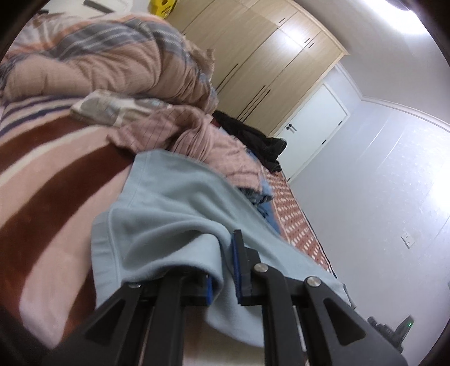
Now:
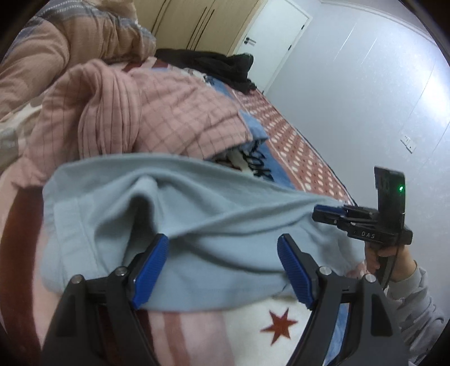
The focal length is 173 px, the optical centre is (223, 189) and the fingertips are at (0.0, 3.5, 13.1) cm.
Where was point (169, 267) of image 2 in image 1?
[197, 237]
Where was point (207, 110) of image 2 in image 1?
[242, 164]
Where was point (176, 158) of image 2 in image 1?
[223, 177]
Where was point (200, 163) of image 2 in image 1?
[230, 186]
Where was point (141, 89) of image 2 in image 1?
[214, 138]
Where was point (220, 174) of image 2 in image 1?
[239, 199]
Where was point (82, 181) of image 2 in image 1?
[168, 164]
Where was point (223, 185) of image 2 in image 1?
[238, 206]
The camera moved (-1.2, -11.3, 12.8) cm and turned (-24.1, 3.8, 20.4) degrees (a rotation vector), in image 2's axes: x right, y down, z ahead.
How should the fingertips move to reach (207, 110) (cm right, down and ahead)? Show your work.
Match in image 1: (242, 164)
Lens distortion: too large to triangulate
Depth by eye ≈ 18.7 cm
Right of the camera ≈ -2.0 cm
Down from the camera ≈ -9.2 cm
From the fingertips = (right, down, depth) - fingertips = (-2.0, -9.2, 18.7) - (0.0, 3.5, 13.1) = (-2.0, -12.7, 5.6) cm
Would closing now pinch that exact spot? no
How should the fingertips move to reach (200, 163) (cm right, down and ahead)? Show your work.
Match in image 1: (230, 186)
Lens distortion: small
With the camera's turn undone = (230, 186) rotated by (24.1, -3.8, -20.4) degrees = (203, 109)
Shift in y = 109 - 163 = -54 px
Pixels from centre = 109 - 189 = -80 px
Depth = (focal length · move down - pixels from centre · move ahead) / shift = (173 · (-11.3) - (-80) · 12.8) / (-54) = (-1954.9 - (-1024)) / (-54) = -930.9 / (-54) = 17.2 cm
Right of the camera = (x - centre x) · depth / focal length = (200 - 223) · 17.2 / 173 = -2.3 cm
Down from the camera = (y - centre y) · depth / focal length = (163 - 189) · 17.2 / 173 = -2.6 cm
From the fingertips = (right, down, depth) - fingertips = (-2.3, -2.6, 17.2) - (0.0, 3.5, 13.1) = (-2.3, -6.1, 4.1) cm
Would closing now pinch that exact spot? no
